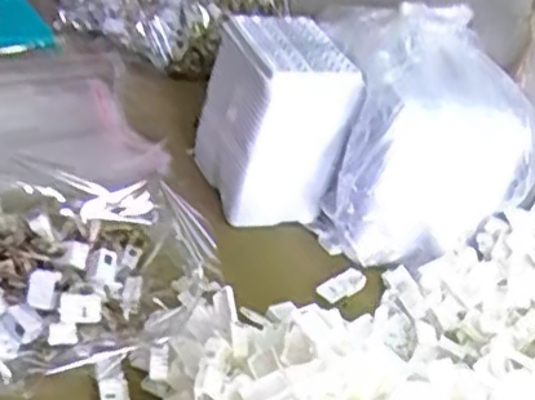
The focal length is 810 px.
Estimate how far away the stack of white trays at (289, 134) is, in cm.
77.4
